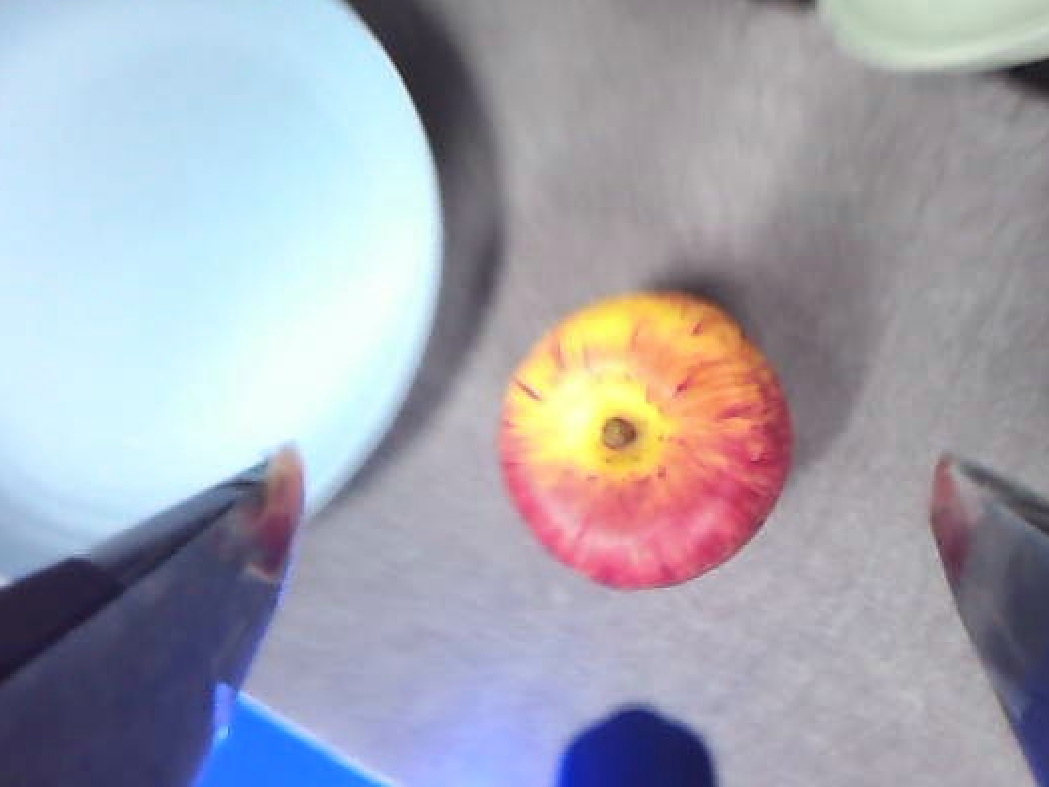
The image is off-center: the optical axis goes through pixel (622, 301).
> How is the apple positioned relative to the camera? Give its x, y, z in inches, where the axes are x right, y up, z backward.
(0.2, -1.2, -8.1)
